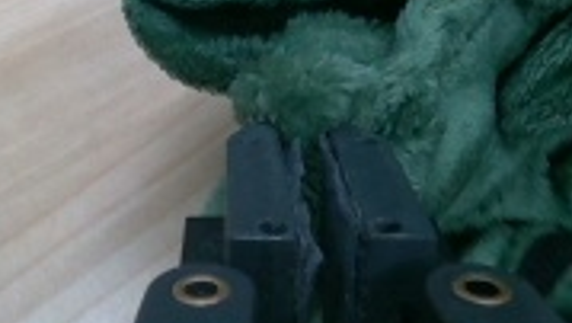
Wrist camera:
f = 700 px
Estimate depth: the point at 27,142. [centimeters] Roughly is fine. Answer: 20 centimeters
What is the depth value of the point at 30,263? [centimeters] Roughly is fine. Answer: 18 centimeters
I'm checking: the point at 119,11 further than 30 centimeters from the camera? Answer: no
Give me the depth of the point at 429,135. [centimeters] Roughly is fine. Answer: 13 centimeters
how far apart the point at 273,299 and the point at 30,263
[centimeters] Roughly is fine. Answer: 13 centimeters
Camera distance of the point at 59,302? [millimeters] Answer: 181 millimeters
